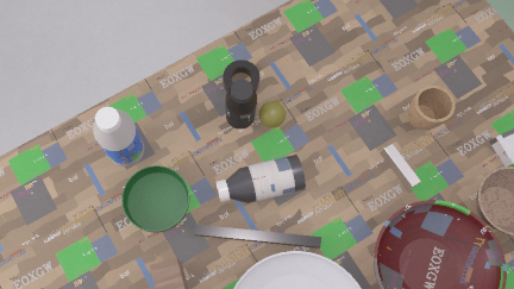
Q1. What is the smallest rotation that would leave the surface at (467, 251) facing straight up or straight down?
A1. 33 deg

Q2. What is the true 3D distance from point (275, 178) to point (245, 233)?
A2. 88 mm

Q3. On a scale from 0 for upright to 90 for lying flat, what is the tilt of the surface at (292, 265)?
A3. 62 deg

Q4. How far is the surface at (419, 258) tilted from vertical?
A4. 90 deg

